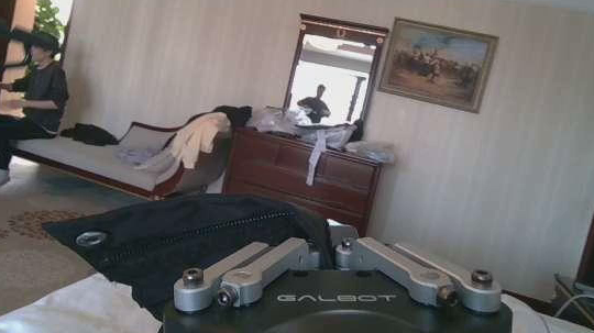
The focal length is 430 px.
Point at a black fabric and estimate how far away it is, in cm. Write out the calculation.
Pixel: (87, 133)
Opposite edges: (71, 128), (117, 142)
Size in the image = sqrt((117 - 71)^2 + (142 - 128)^2) = 48 px
Real size: about 44.4 cm
Depth = focal length * real size / size in the image = 430 * 44.4 / 48 = 397.8 cm
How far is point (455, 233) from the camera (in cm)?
345.9
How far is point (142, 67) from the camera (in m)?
4.14
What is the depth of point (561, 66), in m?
3.25
